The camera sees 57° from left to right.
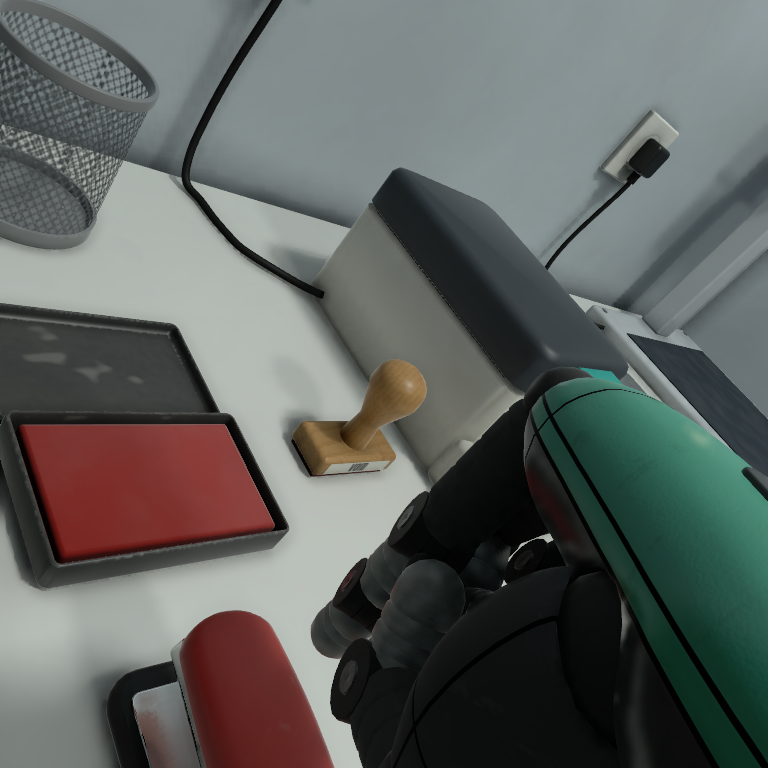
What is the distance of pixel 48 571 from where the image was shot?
0.245m

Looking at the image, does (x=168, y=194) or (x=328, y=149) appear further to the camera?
(x=328, y=149)

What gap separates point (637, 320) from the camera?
109.8 centimetres

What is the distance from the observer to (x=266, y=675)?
0.697 feet

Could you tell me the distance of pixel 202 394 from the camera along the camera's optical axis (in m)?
0.372

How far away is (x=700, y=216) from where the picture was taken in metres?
1.103

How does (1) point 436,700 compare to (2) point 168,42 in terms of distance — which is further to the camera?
(2) point 168,42

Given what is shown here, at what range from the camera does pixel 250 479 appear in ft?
1.099

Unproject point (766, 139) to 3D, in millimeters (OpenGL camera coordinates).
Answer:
(554, 354, -1016)

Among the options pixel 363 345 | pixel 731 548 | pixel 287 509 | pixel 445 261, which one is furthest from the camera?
pixel 363 345

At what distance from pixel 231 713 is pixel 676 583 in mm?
155

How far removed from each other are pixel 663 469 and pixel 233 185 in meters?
0.553

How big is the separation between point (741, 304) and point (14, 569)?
1.437 metres

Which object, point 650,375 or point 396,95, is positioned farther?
point 650,375

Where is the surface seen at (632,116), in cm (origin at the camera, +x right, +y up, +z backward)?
(28.6, 30.8, -80.8)

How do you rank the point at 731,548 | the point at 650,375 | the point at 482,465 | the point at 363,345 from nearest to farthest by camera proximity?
the point at 731,548, the point at 482,465, the point at 363,345, the point at 650,375

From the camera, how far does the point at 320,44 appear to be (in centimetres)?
53.4

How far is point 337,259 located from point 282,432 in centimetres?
16.8

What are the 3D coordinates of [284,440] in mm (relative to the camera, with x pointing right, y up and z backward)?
(-56, -32, -395)

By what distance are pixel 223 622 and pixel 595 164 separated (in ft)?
2.543

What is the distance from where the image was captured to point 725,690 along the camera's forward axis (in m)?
0.073

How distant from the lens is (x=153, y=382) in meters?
0.358

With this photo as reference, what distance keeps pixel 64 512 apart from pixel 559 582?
0.219 meters
